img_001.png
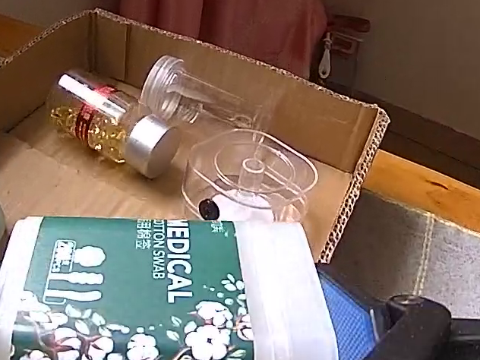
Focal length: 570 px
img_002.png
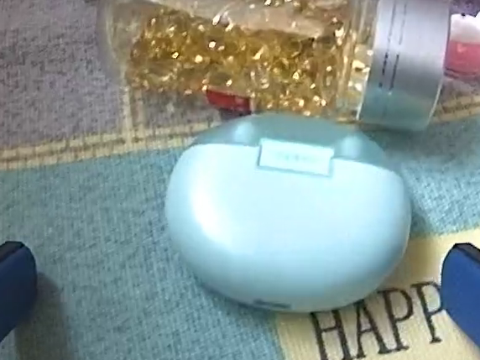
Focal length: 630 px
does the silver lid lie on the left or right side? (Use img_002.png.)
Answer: right
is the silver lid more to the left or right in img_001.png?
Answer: left
